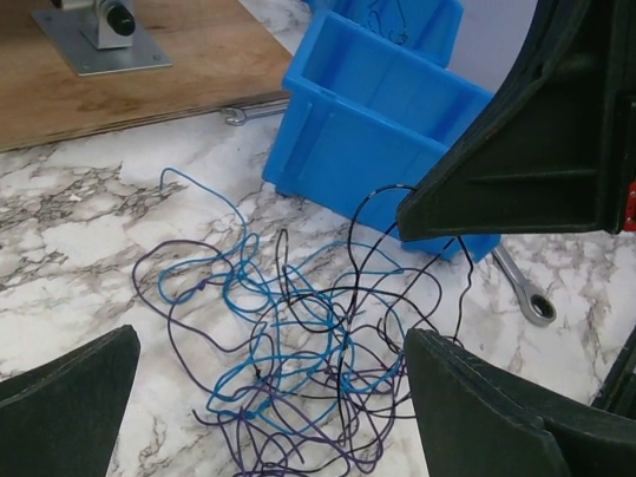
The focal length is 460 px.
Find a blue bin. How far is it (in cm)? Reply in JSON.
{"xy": [365, 80], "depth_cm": 48.0}
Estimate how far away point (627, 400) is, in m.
0.45
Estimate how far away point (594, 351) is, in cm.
47.6
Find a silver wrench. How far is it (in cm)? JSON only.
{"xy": [538, 308], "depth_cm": 48.1}
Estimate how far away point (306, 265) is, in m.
0.40
